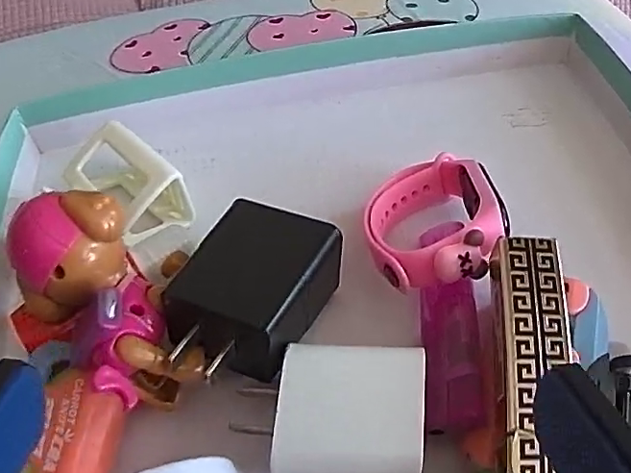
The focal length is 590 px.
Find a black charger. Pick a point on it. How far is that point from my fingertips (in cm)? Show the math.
Where the fingertips would meet: pixel (289, 356), depth: about 12.9 cm
Black charger: pixel (260, 275), depth: about 17.9 cm
Forward = object depth - fingertip depth = 17.9 - 12.9 = 5.0 cm
Right of the fingertips: about -0.8 cm
Down from the fingertips: about -1.1 cm
Total distance = sqrt(forward^2 + right^2 + down^2) = sqrt(5.0^2 + (-0.8)^2 + (-1.1)^2) = 5.2 cm
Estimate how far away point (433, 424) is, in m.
0.16
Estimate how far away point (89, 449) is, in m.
0.16
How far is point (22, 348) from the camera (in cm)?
20.7
